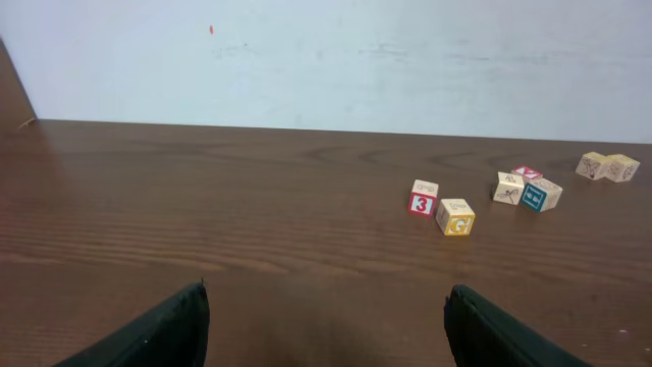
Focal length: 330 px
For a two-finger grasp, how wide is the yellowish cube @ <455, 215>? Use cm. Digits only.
4.1
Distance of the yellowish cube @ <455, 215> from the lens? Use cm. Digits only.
36.1
